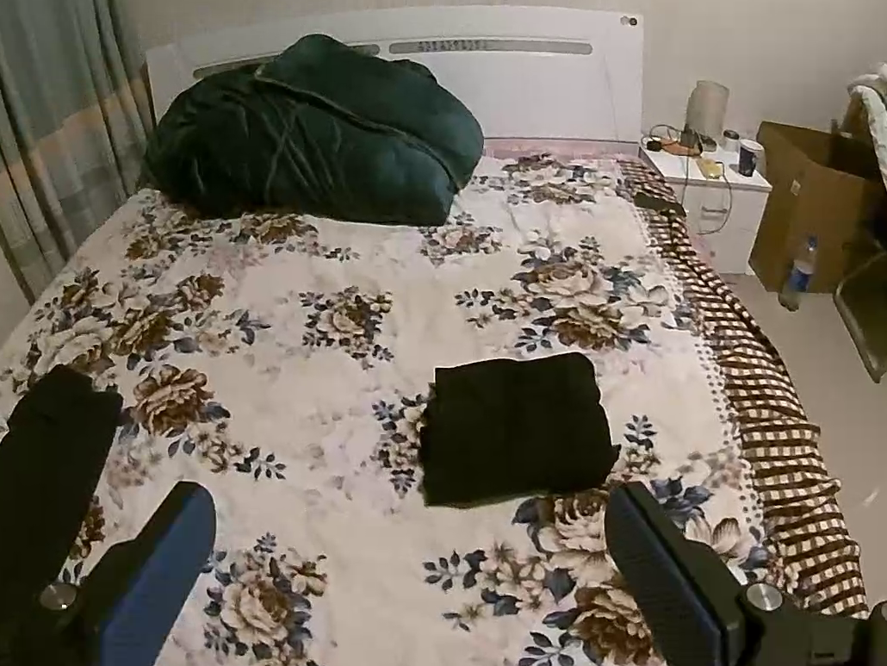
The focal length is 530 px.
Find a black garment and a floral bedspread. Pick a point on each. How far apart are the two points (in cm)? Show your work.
Black garment: pixel (516, 429), depth: about 80.5 cm
Floral bedspread: pixel (335, 354), depth: about 95.9 cm
Offset across the image: about 32.2 cm
Depth offset = 95.9 - 80.5 = 15.4 cm
Distance = sqrt(offset across the image^2 + depth offset^2) = sqrt(32.2^2 + 15.4^2) = 35.7 cm
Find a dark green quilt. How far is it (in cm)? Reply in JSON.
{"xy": [318, 134], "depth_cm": 128.8}
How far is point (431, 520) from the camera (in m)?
0.703
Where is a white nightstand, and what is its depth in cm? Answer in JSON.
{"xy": [714, 190], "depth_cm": 153.8}
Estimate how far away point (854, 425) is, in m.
1.268
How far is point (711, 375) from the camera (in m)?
0.837
